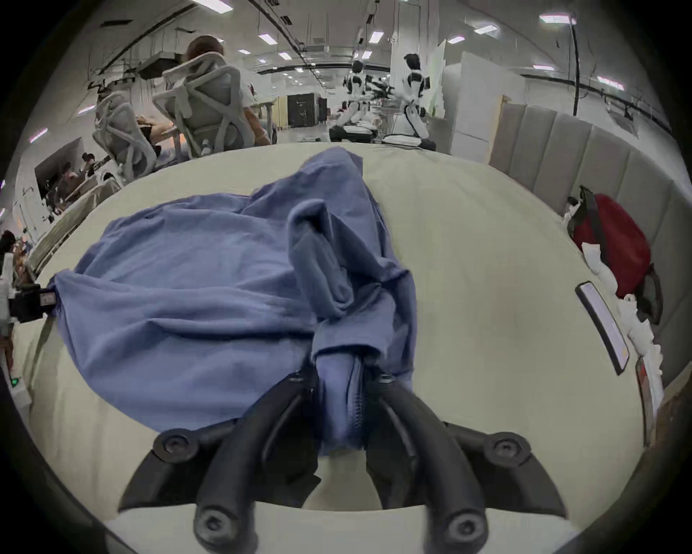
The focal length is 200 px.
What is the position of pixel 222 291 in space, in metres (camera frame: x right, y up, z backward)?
(-0.090, -0.011, -0.132)

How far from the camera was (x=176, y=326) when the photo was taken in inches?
4.35

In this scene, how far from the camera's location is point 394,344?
116 mm

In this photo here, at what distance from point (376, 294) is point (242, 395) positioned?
103mm

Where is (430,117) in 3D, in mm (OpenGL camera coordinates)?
(1247, 2369, -2262)

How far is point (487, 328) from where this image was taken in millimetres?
139

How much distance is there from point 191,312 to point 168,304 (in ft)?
0.081

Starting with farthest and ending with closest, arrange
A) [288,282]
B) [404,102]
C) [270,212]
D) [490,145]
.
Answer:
[404,102]
[490,145]
[270,212]
[288,282]

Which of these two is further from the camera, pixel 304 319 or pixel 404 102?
pixel 404 102

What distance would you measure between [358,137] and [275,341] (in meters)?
3.507

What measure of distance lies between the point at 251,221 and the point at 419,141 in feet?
8.832

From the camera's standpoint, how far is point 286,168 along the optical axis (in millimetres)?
408

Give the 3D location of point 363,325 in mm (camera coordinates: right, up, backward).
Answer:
(10, -27, -112)

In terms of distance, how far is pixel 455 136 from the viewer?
2.034m

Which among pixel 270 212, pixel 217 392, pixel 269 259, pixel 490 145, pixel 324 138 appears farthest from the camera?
pixel 324 138

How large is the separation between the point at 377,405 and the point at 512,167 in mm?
954

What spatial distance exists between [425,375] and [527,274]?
0.202 metres

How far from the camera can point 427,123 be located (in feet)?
7.667

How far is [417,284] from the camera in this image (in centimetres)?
17.1

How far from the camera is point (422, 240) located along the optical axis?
219 mm

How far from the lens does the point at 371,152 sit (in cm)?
56.6

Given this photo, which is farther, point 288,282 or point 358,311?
point 288,282

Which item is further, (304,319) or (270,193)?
(270,193)
